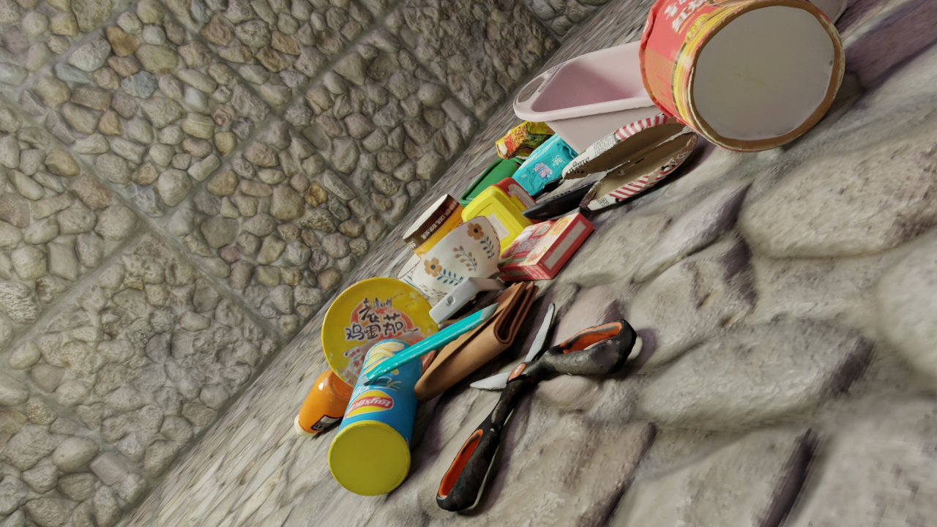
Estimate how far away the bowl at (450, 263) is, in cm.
77.4
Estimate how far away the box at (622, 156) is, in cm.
68.4
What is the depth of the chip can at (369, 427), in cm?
68.0
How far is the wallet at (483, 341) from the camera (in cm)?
66.8
